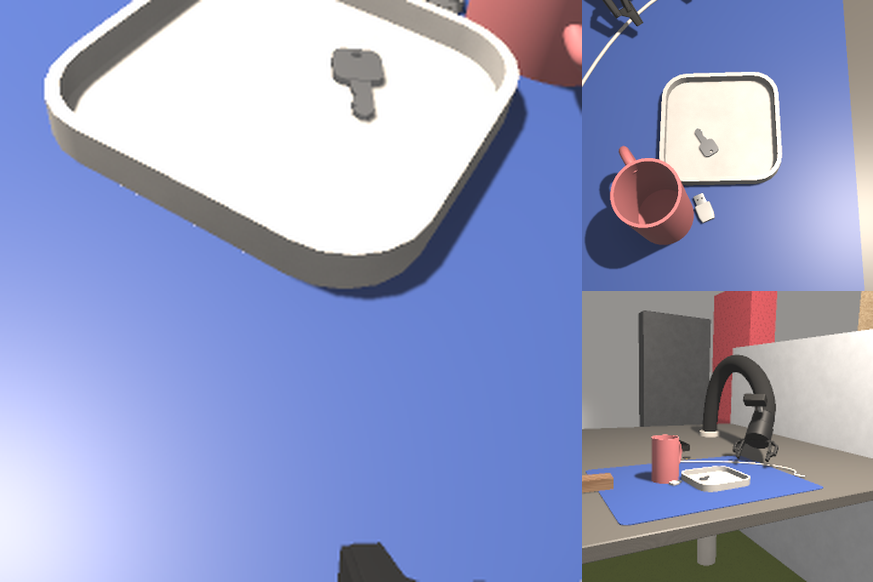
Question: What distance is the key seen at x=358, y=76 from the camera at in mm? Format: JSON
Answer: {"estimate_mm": 268}

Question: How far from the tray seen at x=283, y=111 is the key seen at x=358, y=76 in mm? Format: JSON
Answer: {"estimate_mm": 33}

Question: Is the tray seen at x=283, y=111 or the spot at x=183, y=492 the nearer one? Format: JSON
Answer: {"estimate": "spot at x=183, y=492"}

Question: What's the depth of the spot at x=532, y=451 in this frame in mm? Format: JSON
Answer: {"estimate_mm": 196}

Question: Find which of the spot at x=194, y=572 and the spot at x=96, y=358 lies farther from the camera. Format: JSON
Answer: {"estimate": "spot at x=96, y=358"}

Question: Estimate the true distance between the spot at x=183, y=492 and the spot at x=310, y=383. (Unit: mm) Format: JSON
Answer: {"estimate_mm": 45}

